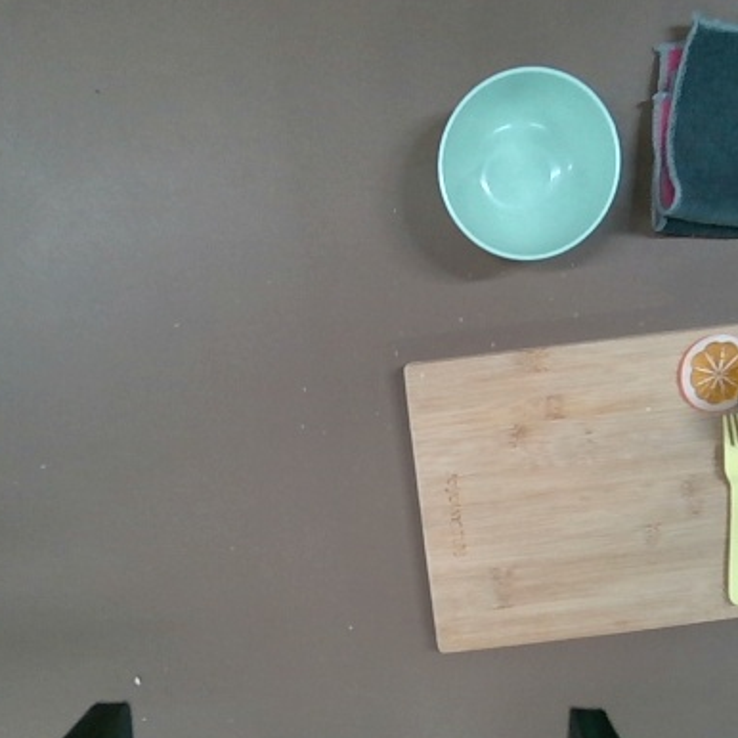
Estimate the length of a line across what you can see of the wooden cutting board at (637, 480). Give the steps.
Actual span ~ 23.7 cm
Edges: (621, 339), (655, 626)
Span in the image = sqrt((655 - 621)**2 + (626 - 339)**2) = 289 px
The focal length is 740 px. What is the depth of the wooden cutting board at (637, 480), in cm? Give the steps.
Distance = focal length * actual span / span in the image = 740 * 23.7 / 289 = 60.7 cm
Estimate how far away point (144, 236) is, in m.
0.548
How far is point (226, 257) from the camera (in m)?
0.552
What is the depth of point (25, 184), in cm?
53.9
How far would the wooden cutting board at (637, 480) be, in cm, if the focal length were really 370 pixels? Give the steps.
Distance = focal length * actual span / span in the image = 370 * 23.7 / 289 = 30.3 cm
